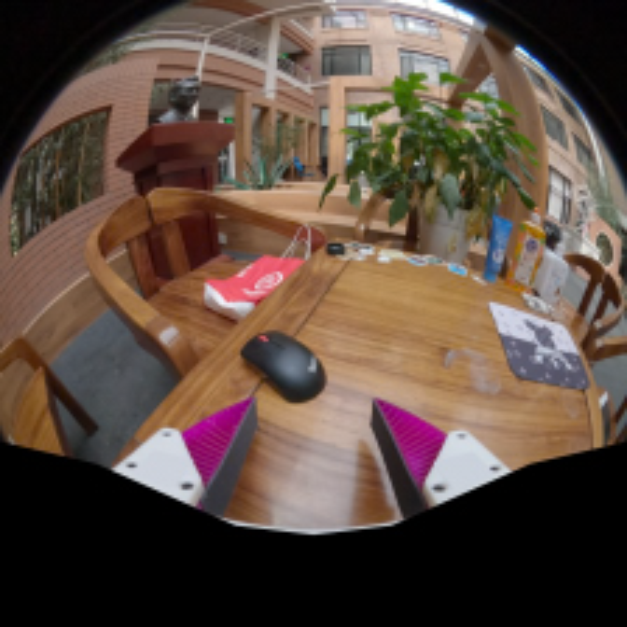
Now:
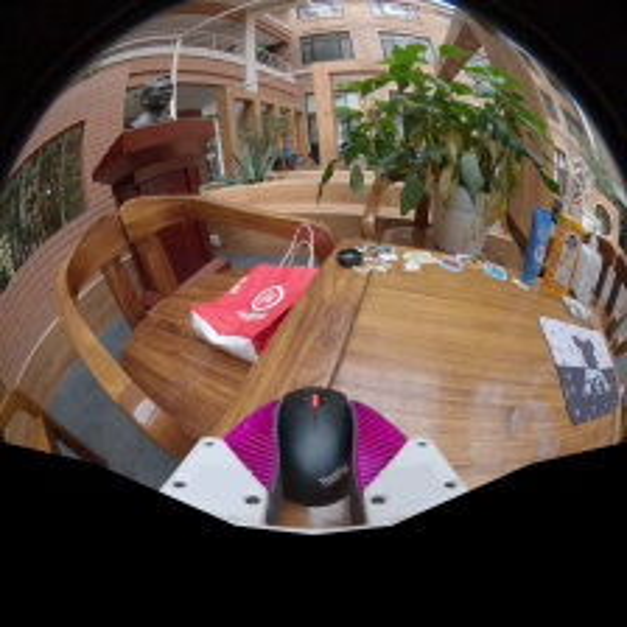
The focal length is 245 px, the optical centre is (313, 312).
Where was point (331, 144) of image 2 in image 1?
[340, 159]
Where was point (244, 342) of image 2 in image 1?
[248, 306]
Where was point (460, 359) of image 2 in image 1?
[406, 314]
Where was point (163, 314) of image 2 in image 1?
[175, 290]
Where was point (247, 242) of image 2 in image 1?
[251, 242]
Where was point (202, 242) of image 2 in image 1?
[211, 238]
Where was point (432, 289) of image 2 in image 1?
[395, 274]
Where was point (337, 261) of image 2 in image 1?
[325, 251]
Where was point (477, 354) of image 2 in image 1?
[421, 313]
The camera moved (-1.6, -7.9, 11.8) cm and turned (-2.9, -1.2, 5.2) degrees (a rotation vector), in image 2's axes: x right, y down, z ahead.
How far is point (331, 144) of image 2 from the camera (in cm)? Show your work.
Match in image 1: (340, 159)
Lens distortion: too large to triangulate
Estimated depth ≈ 348.5 cm
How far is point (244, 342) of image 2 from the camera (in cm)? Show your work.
Match in image 1: (248, 306)
Lens distortion: small
Corrected for the turn = (248, 306) rotated by (2.9, 1.2, -5.2) degrees = (253, 299)
Parallax in y = 299 - 342 = -43 px
Pixels from centre = 299 - 312 = -13 px
Depth = (focal length × move down - pixels from centre × move ahead) / parallax = (245 × (-7.9) - (-13) × 11.8) / (-43) = (-1935.5 - (-153.4)) / (-43) = -1782.1 / (-43) = 41.4 cm
